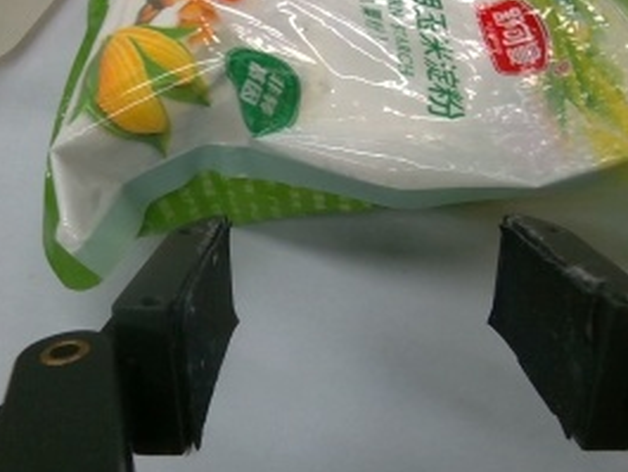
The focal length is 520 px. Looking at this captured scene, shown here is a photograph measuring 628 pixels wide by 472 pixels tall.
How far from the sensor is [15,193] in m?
0.203

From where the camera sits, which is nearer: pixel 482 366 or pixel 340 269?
pixel 482 366

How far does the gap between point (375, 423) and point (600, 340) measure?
3.22 inches

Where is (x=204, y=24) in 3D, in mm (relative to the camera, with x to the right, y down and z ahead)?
(-29, -56, 138)

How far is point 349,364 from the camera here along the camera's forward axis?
0.484 feet

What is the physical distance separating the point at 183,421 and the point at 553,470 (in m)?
0.099

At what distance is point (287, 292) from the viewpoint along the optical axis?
0.161 metres

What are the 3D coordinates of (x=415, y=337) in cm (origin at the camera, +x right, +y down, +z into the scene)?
(2.9, 2.9, 14.7)

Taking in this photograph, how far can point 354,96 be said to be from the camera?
0.479 feet

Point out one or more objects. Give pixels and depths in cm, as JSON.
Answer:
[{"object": "bag", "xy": [392, 84], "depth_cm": 15.0}]

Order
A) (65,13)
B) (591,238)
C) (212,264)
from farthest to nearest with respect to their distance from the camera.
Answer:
(65,13)
(591,238)
(212,264)

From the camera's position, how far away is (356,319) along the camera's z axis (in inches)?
6.03

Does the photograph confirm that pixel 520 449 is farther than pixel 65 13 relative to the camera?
No

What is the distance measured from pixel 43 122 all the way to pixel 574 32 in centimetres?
20.4

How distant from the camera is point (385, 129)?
14.1 cm

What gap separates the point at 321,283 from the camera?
6.33 inches

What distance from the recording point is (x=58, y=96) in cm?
22.3

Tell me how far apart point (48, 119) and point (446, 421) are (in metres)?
0.194
